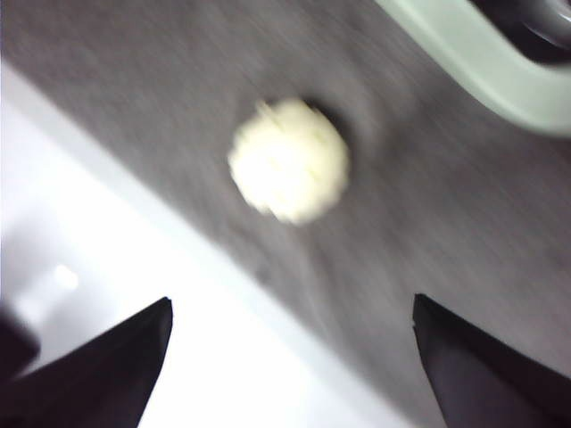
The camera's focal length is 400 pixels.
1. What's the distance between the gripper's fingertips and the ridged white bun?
87 mm.
